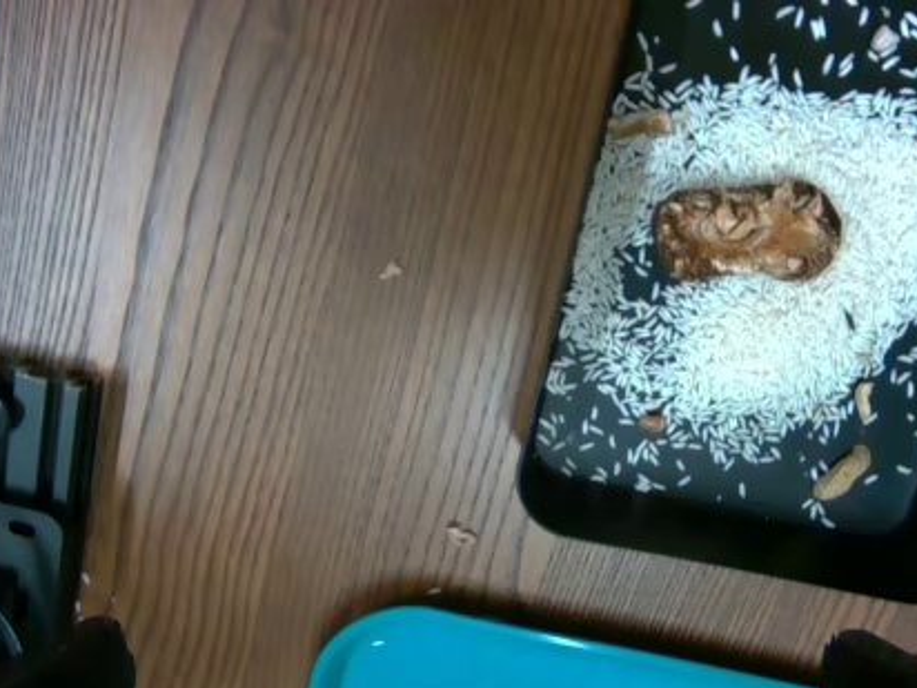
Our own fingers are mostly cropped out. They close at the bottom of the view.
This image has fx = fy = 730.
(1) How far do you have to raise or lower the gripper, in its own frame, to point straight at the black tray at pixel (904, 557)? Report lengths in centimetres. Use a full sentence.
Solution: In the end effector's frame, the vertical correction needed to align with the black tray at pixel (904, 557) is 12.1 cm down.
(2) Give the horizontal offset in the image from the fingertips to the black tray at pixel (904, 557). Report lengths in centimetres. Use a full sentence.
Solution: The TCP must translate sideways to align with the black tray at pixel (904, 557), by 18.2 cm right.
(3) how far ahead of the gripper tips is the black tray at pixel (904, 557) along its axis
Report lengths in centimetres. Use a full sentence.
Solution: Along the tool axis, the black tray at pixel (904, 557) sits beyond the tool tip by 17.5 cm.
